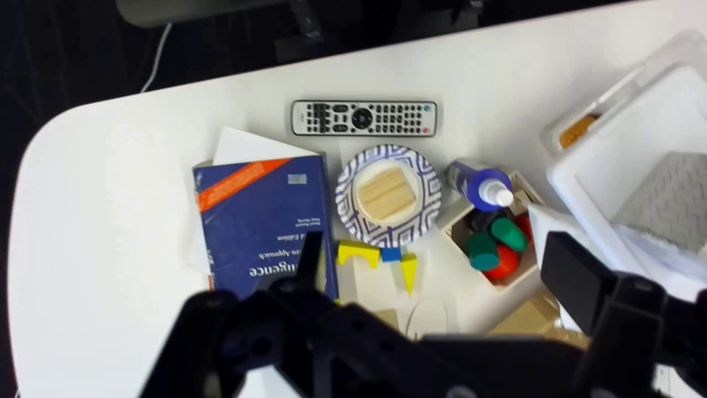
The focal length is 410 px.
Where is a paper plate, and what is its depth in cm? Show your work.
Location: (431, 193)
Endpoints: (338, 214), (438, 177)
Apparent span = √((438 − 338)² + (214 − 177)²) = 107 px
Actual span ≈ 15.4 cm
Distance = focal length × actual span ÷ apparent span = 410 × 15.4 ÷ 107 = 59.0 cm
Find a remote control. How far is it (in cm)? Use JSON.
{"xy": [365, 118], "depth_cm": 58.8}
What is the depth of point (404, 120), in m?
0.589
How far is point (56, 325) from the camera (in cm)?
64.8
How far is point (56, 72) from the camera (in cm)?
137.0
